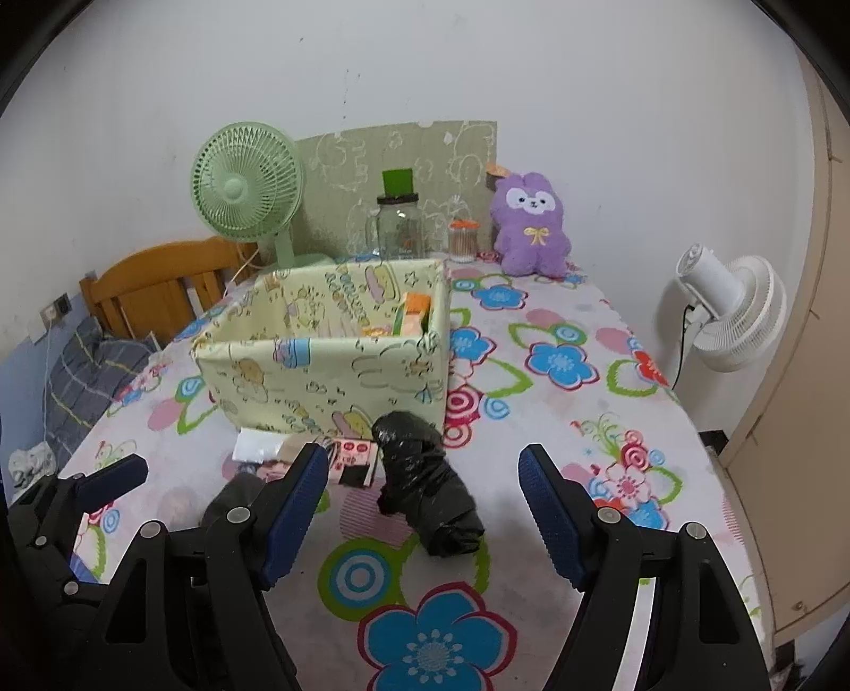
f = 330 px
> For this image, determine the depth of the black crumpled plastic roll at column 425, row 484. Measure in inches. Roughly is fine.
8 inches.
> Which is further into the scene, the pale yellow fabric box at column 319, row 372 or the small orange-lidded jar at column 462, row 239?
The small orange-lidded jar, I'd say.
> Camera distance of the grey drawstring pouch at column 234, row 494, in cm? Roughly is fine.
The depth is 18 centimetres.
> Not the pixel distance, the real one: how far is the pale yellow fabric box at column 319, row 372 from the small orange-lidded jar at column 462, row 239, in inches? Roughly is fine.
Estimated: 18 inches.
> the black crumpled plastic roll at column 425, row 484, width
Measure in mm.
Approximately 55 millimetres.
